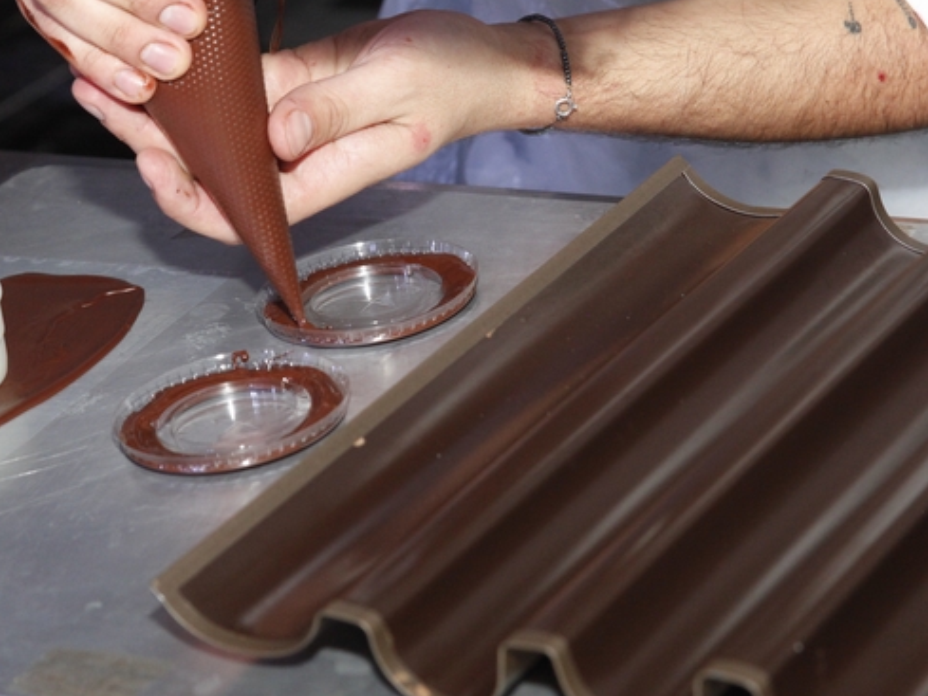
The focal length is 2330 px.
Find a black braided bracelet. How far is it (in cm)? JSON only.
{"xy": [564, 71], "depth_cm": 123.4}
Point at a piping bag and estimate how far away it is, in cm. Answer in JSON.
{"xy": [215, 78], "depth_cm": 109.8}
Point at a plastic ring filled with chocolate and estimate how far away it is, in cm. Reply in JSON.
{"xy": [232, 412], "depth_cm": 106.3}
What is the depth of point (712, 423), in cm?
95.3
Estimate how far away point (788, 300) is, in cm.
102.9
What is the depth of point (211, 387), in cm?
107.3
